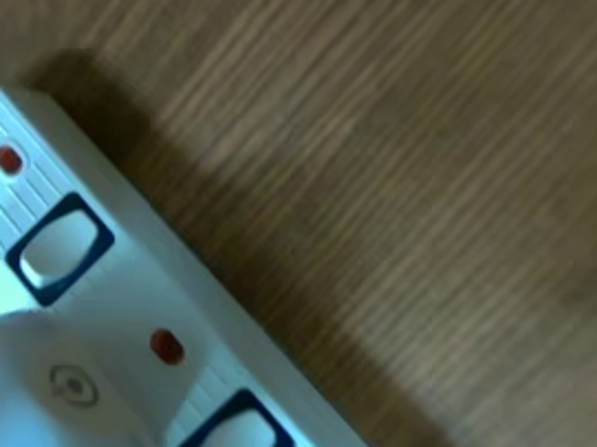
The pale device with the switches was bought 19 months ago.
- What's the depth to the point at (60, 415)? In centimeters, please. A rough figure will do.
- approx. 11 centimeters
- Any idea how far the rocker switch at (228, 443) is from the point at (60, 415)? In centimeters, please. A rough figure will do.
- approx. 3 centimeters
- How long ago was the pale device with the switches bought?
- 19 months ago
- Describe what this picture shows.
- A pale device with switches and small red spots, resembling a power strip, lies at the lower left on a brown wood-grain surface.
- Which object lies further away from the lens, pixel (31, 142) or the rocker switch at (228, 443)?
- pixel (31, 142)
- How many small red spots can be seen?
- There are two small red spots.
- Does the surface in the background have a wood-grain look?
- Yes, it has a streaky wood-grain look.
